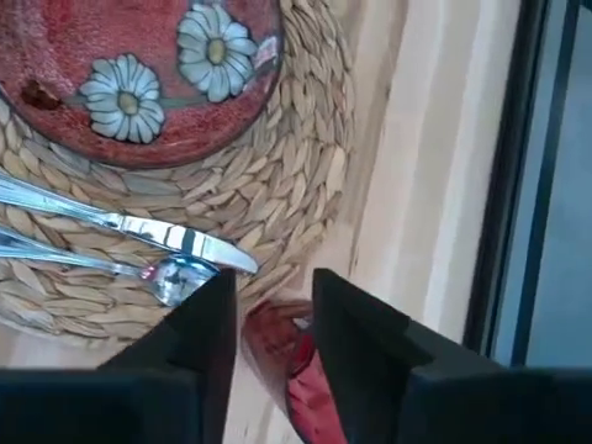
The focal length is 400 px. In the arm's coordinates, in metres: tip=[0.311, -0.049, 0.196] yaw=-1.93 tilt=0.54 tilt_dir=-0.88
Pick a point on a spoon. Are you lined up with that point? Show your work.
Spoon: pixel (176, 280)
Where the gripper would land: (184, 273)
Gap right in the picture ≈ -0.005 m
Gap up in the picture ≈ -0.005 m
Picture right, in the arm's axes = (cos(yaw), sin(yaw)) = (cos(-1.93), sin(-1.93)) = (-0.352, -0.936)
Picture up, in the arm's axes = (-sin(yaw), cos(yaw)) = (0.936, -0.352)
Move = gap right × picture right + gap up × picture up = -0.005 × (-0.352, -0.936) + (-0.005) × (0.936, -0.352) = (-0.003, 0.006) m
New position = tip + move = (0.311, -0.049) + (-0.003, 0.006) = (0.308, -0.043) m
Length of the move = √((-0.003)² + 0.006²) = 0.007 m
Lined up (within 0.02 m)? 0.007 < 0.02, so yes
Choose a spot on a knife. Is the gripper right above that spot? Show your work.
Knife: pixel (106, 220)
Where the gripper would land: (184, 273)
Gap right in the picture ≈ -0.051 m
Gap up in the picture ≈ 0.036 m
Picture right, in the arm's axes = (cos(yaw), sin(yaw)) = (cos(-1.93), sin(-1.93)) = (-0.352, -0.936)
Picture up, in the arm's axes = (-sin(yaw), cos(yaw)) = (0.936, -0.352)
Move = gap right × picture right + gap up × picture up = -0.051 × (-0.352, -0.936) + 0.036 × (0.936, -0.352) = (0.052, 0.035) m
New position = tip + move = (0.311, -0.049) + (0.052, 0.035) = (0.363, -0.014) m
Length of the move = √(0.052² + 0.035²) = 0.063 m
Lined up (within 0.02 m)? 0.063 ≥ 0.02, so no
